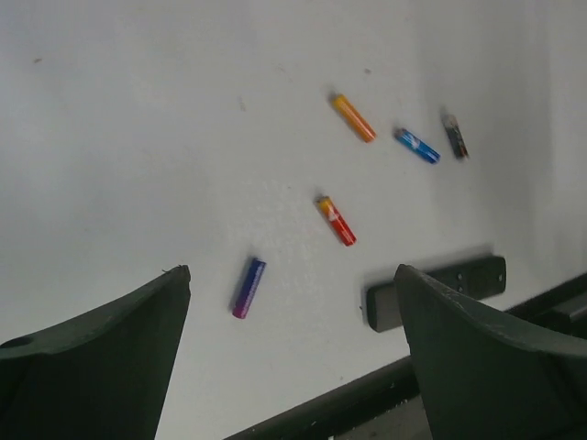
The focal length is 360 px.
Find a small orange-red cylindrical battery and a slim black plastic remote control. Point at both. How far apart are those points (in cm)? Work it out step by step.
Small orange-red cylindrical battery: at (336, 220), depth ≈ 27.2 cm
Slim black plastic remote control: at (468, 275), depth ≈ 32.5 cm
Gap in the image plane ≈ 13.6 cm
Depth gap = 32.5 - 27.2 = 5.3 cm
Straight-line distance = √(gap in the image plane² + depth gap²) = √(13.6² + 5.3²) = 14.6 cm
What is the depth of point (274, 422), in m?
0.284
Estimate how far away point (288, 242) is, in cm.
26.7
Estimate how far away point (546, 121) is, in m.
0.358
